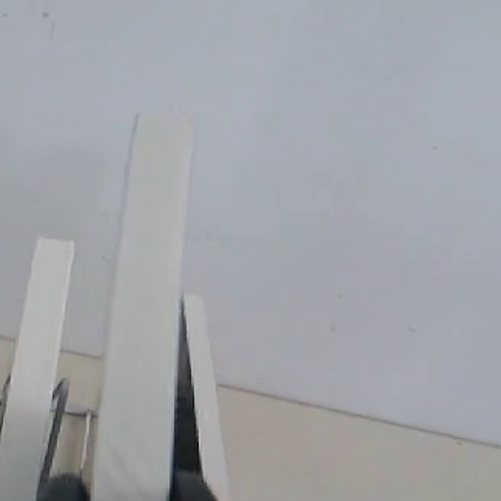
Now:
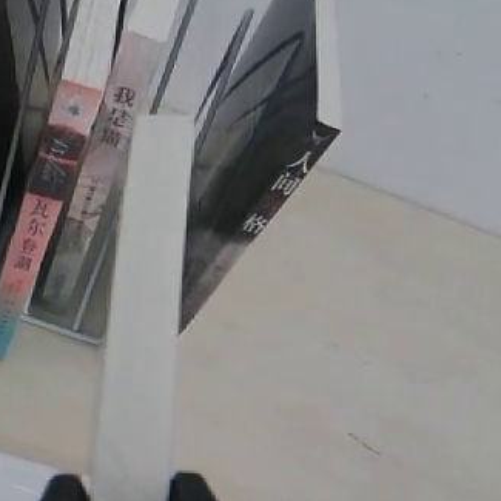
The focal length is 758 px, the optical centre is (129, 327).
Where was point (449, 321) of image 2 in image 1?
out of view
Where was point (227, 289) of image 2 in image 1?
out of view
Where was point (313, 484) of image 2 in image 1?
out of view
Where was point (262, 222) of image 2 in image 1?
out of view
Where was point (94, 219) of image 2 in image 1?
out of view
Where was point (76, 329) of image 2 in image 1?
out of view
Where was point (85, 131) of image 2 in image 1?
out of view
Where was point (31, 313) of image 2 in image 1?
out of view
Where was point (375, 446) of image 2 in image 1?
out of view
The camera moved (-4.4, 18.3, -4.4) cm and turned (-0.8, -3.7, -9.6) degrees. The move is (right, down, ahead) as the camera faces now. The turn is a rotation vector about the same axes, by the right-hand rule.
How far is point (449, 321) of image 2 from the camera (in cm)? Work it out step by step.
In image 1: out of view, so can't triangulate
Depth ≈ 54.8 cm
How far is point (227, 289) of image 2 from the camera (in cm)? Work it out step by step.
In image 1: out of view, so can't triangulate
Depth ≈ 52.0 cm
